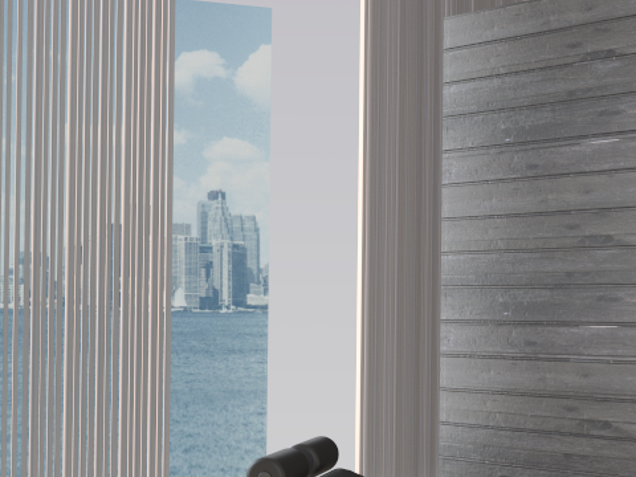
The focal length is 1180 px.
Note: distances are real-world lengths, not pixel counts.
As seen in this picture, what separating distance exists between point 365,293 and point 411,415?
1.92 ft

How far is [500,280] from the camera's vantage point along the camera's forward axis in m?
4.15

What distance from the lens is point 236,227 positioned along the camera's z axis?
1332 inches

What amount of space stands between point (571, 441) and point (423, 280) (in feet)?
4.18

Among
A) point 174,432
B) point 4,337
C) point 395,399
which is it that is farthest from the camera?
point 174,432

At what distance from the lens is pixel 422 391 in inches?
195

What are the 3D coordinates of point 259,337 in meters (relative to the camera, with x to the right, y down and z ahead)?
(-1.67, 2.83, 33.81)

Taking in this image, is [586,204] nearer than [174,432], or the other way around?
[586,204]

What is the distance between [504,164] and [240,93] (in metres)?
30.3

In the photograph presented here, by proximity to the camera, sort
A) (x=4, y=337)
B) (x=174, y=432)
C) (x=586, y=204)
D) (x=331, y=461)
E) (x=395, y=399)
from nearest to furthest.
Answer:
(x=331, y=461)
(x=4, y=337)
(x=586, y=204)
(x=395, y=399)
(x=174, y=432)

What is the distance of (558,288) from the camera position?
397 cm

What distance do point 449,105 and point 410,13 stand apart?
2.51ft

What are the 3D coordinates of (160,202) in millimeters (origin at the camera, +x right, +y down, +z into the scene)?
(-528, -121, 4073)

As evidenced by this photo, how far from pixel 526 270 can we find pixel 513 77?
69 centimetres

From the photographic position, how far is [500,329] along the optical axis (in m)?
4.14

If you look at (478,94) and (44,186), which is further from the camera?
(478,94)

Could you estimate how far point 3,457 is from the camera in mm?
3616

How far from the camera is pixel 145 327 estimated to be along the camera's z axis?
3.99 meters

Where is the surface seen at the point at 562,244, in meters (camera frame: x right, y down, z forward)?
(0.84, 0.02, 3.97)

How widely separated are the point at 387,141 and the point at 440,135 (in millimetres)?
337

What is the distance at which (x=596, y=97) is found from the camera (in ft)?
12.8

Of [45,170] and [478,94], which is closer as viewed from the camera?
[45,170]

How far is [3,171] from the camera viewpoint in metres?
32.4
